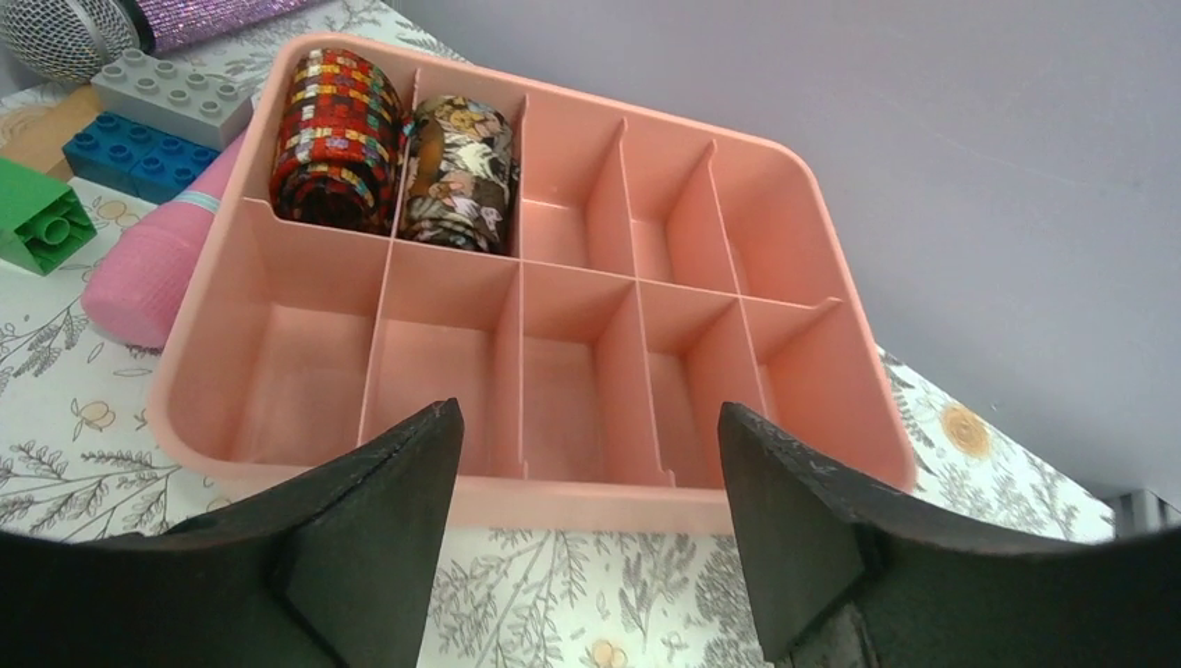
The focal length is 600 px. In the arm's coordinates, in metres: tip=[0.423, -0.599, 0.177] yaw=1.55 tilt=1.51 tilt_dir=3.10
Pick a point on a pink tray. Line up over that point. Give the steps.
Pink tray: at (666, 305)
Spot straight below the gripper: (476, 577)
Gap right in the image ≈ 0.074 m
Gap up in the image ≈ 0.131 m
Image right, in the arm's axes = (cos(yaw), sin(yaw)) = (cos(1.55), sin(1.55)) = (0.021, 1.000)
Image up, in the arm's axes = (-sin(yaw), cos(yaw)) = (-1.000, 0.021)
Move = gap right × image right + gap up × image up = 0.074 × (0.021, 1.000) + 0.131 × (-1.000, 0.021) = (-0.129, 0.077) m
Goal = tip + move = (0.423, -0.599) + (-0.129, 0.077) = (0.294, -0.522) m
Length of the move = √((-0.129)² + 0.077²) = 0.150 m
Lined up already (within 0.02 m)? 0.150 ≥ 0.02, so no
